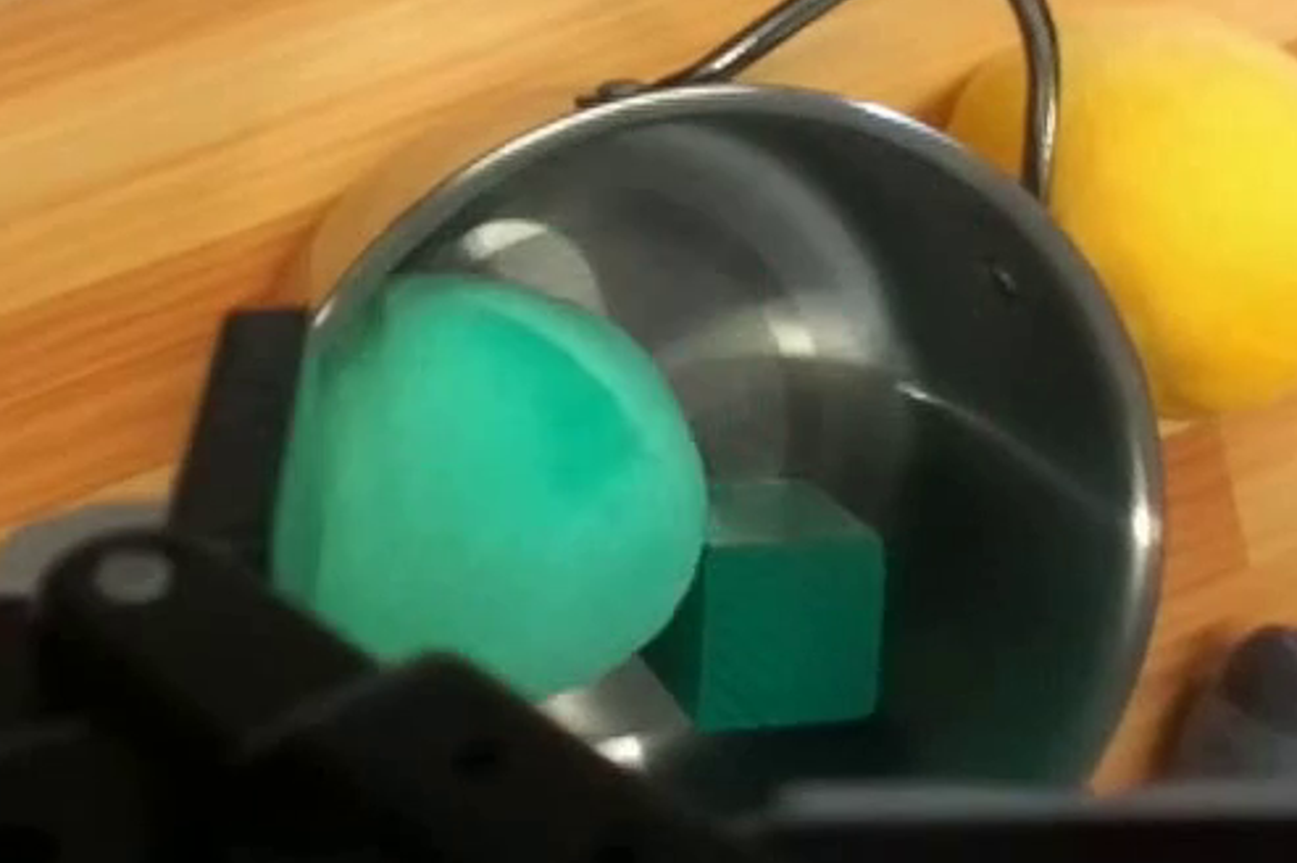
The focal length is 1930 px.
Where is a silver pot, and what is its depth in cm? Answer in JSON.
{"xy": [856, 295], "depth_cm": 28.5}
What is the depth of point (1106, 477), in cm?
26.3
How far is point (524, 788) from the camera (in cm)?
9.3
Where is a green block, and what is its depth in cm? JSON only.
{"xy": [764, 659], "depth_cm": 28.5}
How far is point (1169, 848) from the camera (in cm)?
9.7
